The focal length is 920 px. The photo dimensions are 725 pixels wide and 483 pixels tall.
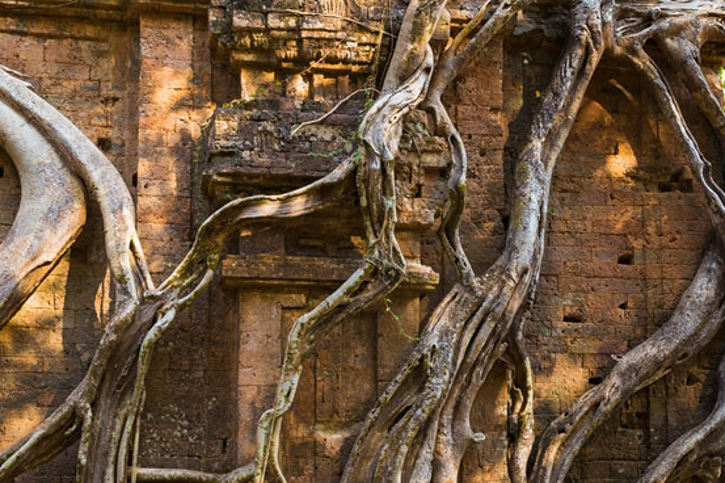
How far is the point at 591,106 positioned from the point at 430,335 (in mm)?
2037

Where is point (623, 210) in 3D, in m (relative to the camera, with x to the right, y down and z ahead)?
(1.71, -0.20, 5.95)

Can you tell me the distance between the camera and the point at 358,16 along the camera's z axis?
18.6 ft

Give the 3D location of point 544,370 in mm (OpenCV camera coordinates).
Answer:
(1137, 805, 5626)

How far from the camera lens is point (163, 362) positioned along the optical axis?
5359mm

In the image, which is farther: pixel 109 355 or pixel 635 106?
pixel 635 106

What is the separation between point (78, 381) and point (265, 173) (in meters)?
1.58

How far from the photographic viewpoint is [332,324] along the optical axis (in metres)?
5.14

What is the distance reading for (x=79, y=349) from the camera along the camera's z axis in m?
5.46

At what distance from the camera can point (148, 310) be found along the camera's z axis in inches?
203

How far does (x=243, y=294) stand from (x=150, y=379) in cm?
71

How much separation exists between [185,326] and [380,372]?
1.13 meters

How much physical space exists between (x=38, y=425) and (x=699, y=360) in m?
3.94

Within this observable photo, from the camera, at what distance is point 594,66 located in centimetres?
580

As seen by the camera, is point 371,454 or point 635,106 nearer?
point 371,454

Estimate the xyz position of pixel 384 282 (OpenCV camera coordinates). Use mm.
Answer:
(133, 235, 5139)

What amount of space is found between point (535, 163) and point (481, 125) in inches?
18.6

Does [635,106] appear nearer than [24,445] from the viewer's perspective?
No

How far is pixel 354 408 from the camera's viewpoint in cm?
525

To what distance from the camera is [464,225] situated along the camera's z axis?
5.71 m

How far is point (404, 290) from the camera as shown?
533 cm
